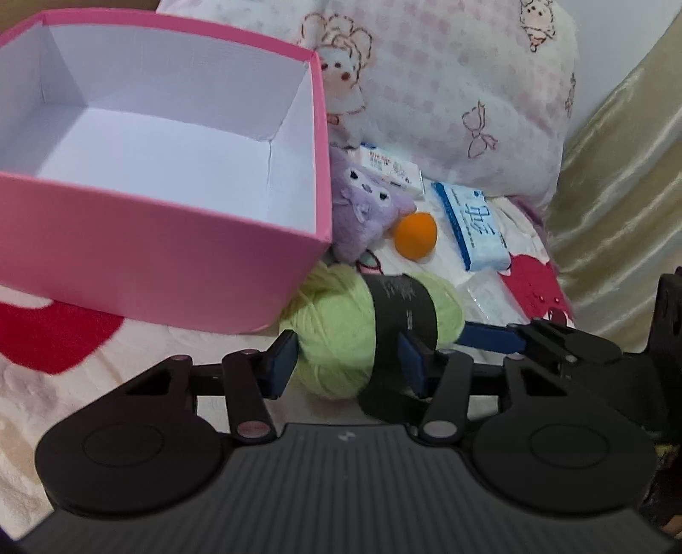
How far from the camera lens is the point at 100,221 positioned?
0.091 meters

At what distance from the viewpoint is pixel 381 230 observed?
0.270 metres

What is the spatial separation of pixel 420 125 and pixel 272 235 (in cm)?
29.9

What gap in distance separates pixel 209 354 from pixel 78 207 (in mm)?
117

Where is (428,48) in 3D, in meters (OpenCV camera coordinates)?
(0.099, -0.251, 0.303)

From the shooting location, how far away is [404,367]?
0.129 meters

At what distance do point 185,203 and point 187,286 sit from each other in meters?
0.113

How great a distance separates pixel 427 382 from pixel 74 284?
0.176m

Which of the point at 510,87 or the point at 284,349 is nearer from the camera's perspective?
the point at 284,349

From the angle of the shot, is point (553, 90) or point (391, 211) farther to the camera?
point (553, 90)

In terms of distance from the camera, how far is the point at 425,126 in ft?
1.129

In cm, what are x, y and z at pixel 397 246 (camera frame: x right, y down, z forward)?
(4.9, -1.5, 29.2)

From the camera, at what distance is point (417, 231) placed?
0.281m

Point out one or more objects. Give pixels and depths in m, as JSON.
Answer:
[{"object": "empty box", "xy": [162, 239], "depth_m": 0.105}, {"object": "yarn", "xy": [341, 324], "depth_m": 0.152}, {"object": "bed", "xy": [128, 354], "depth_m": 0.148}]

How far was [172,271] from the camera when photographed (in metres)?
0.123

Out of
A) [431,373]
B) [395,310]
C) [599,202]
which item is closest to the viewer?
[431,373]

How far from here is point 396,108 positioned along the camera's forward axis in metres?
0.326

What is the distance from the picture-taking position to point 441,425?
0.061 m
